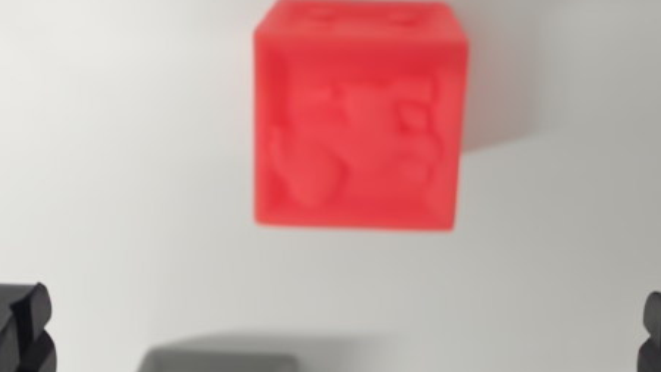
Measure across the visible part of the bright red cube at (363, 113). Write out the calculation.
Physical span ≈ 5.3 cm
Endpoints: (256, 110), (462, 117)
Apparent span = √((462 − 256)² + (117 − 110)²) = 206 px
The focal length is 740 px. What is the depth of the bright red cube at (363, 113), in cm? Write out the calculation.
Depth = focal length × physical span / apparent span = 740 × 5.3 / 206 = 19.0 cm
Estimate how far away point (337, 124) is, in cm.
19.3
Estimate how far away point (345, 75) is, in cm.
18.9
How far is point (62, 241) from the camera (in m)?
0.258
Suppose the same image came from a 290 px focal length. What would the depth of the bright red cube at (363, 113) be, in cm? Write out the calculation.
Depth = focal length × physical span / apparent span = 290 × 5.3 / 206 = 7.5 cm
